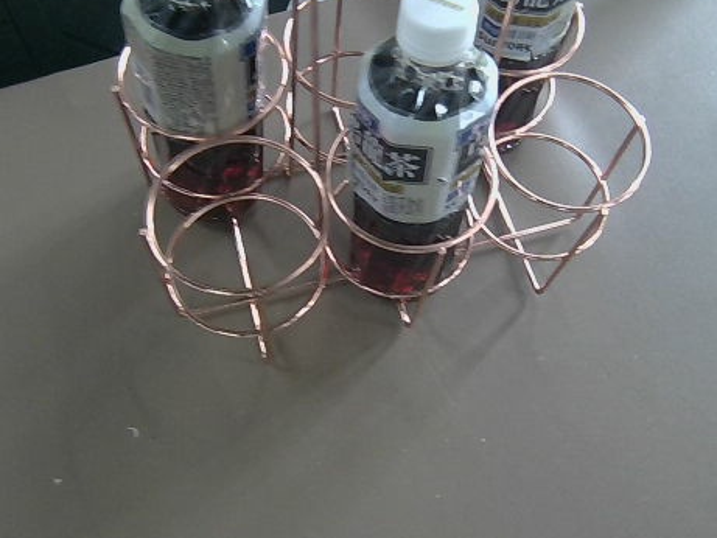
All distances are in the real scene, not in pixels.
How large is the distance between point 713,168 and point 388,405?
29.5 cm

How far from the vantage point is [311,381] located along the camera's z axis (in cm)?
42.7

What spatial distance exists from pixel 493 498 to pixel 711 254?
227 millimetres

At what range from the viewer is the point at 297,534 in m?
0.391

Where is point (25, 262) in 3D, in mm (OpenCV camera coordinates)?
(-203, -4, 445)

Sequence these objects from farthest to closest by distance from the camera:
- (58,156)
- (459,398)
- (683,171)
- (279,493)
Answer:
(683,171)
(58,156)
(459,398)
(279,493)

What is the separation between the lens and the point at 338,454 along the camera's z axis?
16.14 inches

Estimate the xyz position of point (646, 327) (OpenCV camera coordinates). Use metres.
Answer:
(0.184, 0.037, 0.457)

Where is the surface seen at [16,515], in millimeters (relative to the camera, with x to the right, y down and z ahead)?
(-181, 131, 385)

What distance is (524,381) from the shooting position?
436 millimetres

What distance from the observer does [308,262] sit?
43.4 cm

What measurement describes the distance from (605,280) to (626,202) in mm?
64

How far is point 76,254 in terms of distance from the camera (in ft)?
1.478

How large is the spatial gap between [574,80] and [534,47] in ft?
0.408

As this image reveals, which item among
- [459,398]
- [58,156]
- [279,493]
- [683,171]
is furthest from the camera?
[683,171]

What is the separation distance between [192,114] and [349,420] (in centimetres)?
19.1

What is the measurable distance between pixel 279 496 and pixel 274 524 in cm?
1.5

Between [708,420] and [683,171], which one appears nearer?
[708,420]

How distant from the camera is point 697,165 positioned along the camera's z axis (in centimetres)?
51.3

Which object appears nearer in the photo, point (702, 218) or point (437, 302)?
point (437, 302)

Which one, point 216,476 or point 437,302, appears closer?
point 216,476

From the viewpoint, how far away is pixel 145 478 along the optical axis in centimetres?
39.8

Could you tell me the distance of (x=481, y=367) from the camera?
43.8 centimetres
